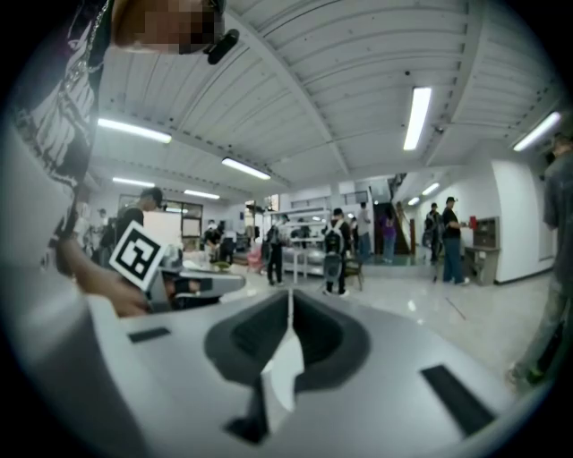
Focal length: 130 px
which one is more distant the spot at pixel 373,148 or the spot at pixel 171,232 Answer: the spot at pixel 171,232
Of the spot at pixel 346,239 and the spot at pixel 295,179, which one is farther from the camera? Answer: the spot at pixel 295,179
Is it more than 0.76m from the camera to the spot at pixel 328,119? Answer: yes
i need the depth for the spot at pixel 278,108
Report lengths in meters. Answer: around 1.53m
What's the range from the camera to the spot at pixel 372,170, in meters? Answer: around 3.04m
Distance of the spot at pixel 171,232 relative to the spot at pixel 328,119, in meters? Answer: around 6.10m
